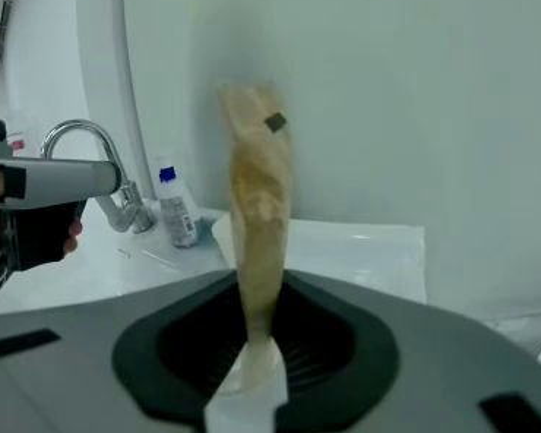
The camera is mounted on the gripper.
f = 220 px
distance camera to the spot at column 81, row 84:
42.8 cm
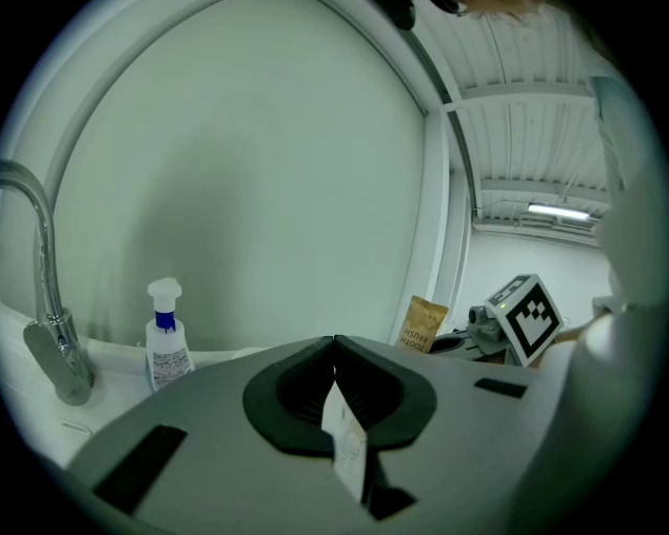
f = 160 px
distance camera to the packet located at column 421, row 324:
18.3 cm
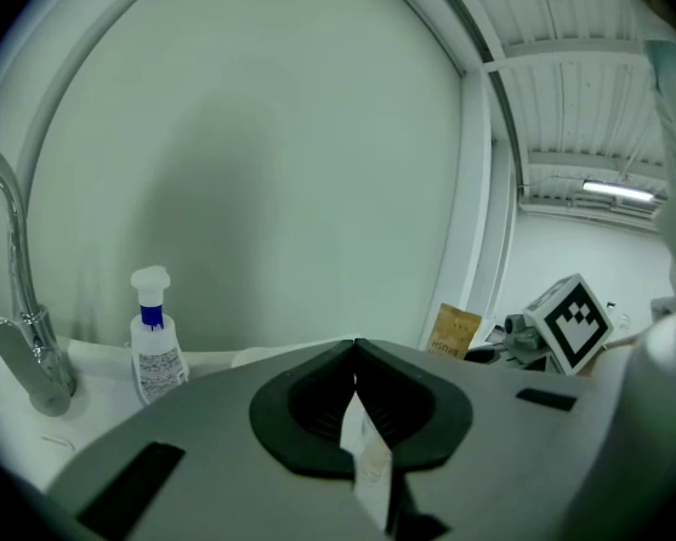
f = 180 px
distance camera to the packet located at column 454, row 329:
17.7 cm
